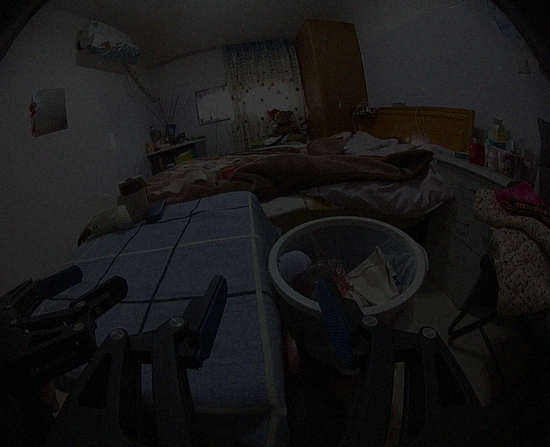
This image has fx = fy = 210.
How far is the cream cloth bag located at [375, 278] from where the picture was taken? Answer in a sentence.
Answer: The cream cloth bag located at [375, 278] sits 281 mm from the camera.
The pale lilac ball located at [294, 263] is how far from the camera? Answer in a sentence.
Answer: The distance between the camera and the pale lilac ball located at [294, 263] comes out to 281 mm.
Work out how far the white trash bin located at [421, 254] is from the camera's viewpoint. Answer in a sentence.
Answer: The white trash bin located at [421, 254] sits 255 mm from the camera.
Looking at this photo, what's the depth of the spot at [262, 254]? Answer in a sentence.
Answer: In camera coordinates, the spot at [262, 254] has a depth of 352 mm.
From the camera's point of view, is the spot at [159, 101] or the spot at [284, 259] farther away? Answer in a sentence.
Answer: Of the spot at [284, 259] and the spot at [159, 101], the more remote from the camera is the spot at [159, 101].
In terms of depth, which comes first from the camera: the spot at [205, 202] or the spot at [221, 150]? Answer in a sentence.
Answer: Of the spot at [205, 202] and the spot at [221, 150], the lower depth value goes to the spot at [205, 202].
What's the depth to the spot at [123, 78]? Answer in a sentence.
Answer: The depth of the spot at [123, 78] is 1544 mm.
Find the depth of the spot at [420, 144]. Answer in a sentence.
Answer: Judging by eye, the spot at [420, 144] is 1084 mm from the camera.
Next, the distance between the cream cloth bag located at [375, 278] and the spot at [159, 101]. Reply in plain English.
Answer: Straight-line distance, the cream cloth bag located at [375, 278] to the spot at [159, 101]: 3264 mm.
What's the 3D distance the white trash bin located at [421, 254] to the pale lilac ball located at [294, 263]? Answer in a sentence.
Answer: The actual distance between the white trash bin located at [421, 254] and the pale lilac ball located at [294, 263] is close to 195 mm.
